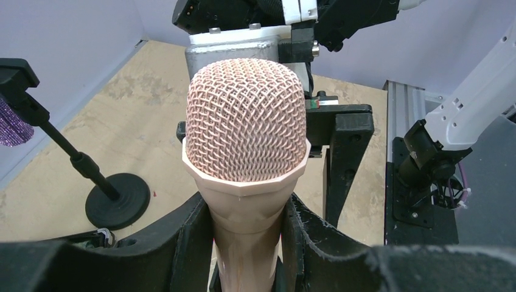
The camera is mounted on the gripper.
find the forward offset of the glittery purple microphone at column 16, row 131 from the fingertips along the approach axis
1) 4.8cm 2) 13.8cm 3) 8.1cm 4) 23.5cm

2

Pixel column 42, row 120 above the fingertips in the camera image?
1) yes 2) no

1

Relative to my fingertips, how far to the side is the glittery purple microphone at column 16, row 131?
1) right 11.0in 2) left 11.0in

2

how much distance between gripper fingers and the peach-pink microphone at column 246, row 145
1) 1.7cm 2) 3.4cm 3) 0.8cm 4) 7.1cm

4

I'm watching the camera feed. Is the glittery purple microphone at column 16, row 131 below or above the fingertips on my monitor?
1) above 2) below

1

